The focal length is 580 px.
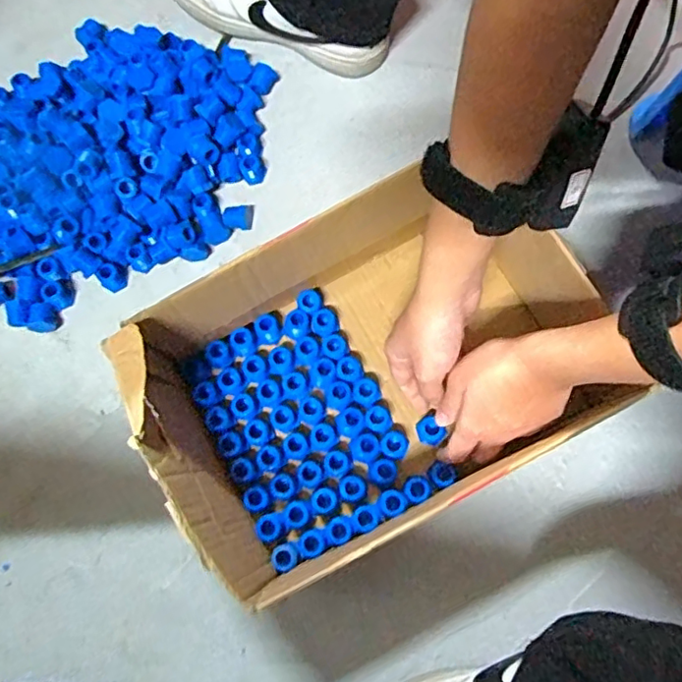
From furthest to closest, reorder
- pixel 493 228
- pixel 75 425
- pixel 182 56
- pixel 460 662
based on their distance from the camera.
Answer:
pixel 182 56, pixel 75 425, pixel 460 662, pixel 493 228

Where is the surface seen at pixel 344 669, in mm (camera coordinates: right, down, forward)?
(3, 253, 451)

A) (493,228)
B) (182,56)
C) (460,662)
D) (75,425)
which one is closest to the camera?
(493,228)

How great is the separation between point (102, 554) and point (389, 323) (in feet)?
1.002

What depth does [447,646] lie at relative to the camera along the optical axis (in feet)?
1.471

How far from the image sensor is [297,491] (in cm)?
46.8

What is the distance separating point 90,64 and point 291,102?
19.9 cm

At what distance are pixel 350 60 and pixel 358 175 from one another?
11.6cm

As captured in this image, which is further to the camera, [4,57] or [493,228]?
[4,57]

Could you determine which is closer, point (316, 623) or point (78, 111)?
point (316, 623)

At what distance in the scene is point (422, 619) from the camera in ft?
1.512

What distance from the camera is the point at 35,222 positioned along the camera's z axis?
521mm

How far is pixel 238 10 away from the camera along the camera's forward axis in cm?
56.2

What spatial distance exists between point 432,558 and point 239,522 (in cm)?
16.3

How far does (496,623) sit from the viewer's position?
0.450 metres

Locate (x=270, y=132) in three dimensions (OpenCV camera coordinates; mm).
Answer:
(-69, -206, 576)

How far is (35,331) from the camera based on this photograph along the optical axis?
1.732 feet

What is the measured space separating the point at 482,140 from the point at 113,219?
37.4 cm

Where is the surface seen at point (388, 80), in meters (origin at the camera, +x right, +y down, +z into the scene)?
(0.048, -0.265, 0.593)

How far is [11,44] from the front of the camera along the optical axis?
2.014ft

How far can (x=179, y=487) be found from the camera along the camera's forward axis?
1.265ft

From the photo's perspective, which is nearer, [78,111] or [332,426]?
[332,426]

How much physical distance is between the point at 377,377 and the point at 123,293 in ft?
0.817
